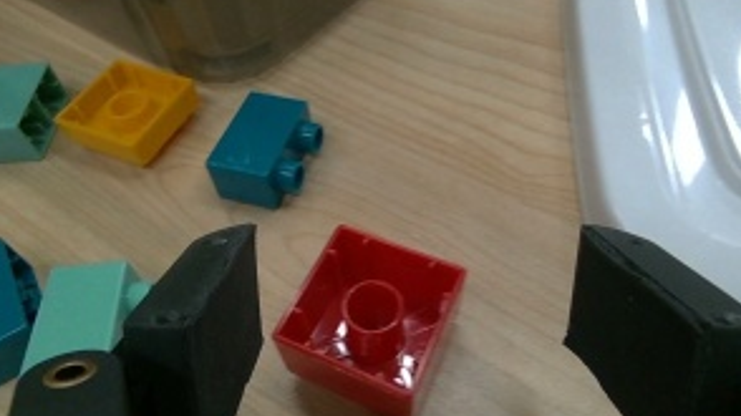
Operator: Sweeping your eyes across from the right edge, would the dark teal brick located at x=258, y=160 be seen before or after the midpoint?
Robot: After
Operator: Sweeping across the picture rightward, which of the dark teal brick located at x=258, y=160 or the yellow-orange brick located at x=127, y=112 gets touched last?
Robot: The dark teal brick
